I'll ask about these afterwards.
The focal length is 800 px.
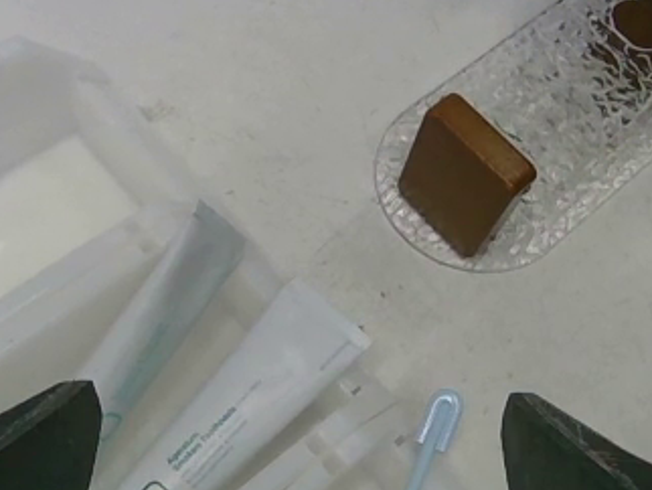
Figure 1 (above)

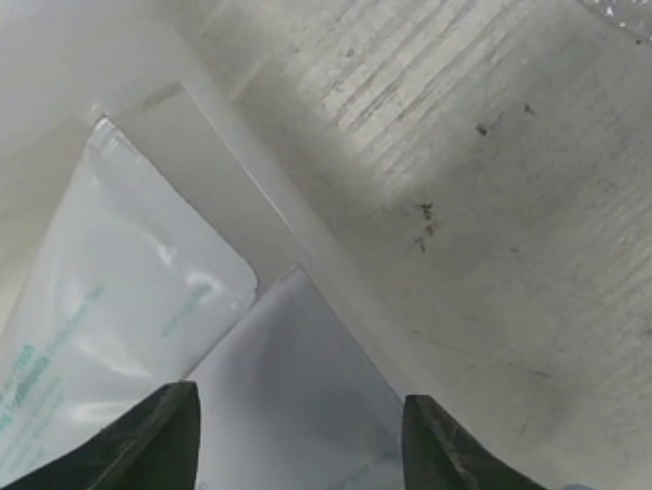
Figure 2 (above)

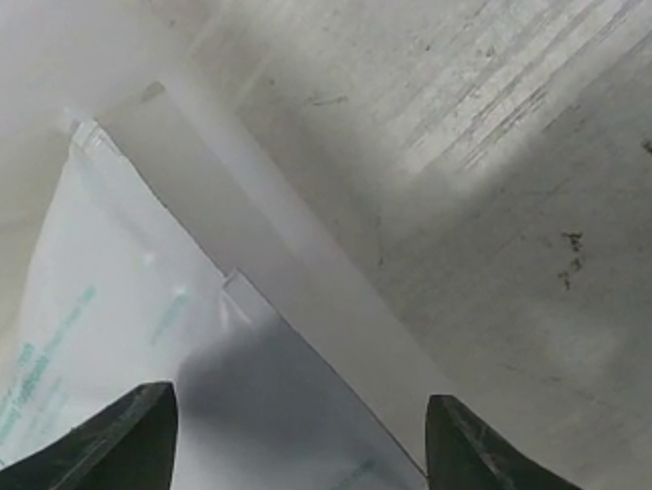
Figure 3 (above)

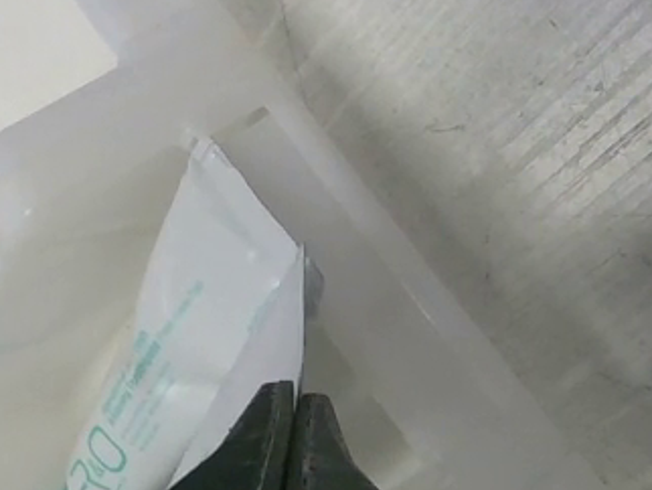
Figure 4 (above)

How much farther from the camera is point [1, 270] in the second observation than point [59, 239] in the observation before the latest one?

6.4 cm

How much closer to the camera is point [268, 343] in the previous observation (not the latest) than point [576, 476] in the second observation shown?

5.2 cm

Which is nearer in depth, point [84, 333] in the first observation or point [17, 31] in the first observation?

Point [84, 333] in the first observation

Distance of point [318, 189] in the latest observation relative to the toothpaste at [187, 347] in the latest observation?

5.4 cm

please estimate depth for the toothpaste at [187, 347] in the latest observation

20.2 cm

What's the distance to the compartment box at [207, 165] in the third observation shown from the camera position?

16.4 cm

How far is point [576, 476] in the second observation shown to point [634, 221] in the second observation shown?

6.9 cm

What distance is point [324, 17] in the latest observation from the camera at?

21.4 cm

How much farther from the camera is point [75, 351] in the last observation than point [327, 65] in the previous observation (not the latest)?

8.2 cm

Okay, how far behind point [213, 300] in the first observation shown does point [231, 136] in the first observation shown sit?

7.5 cm

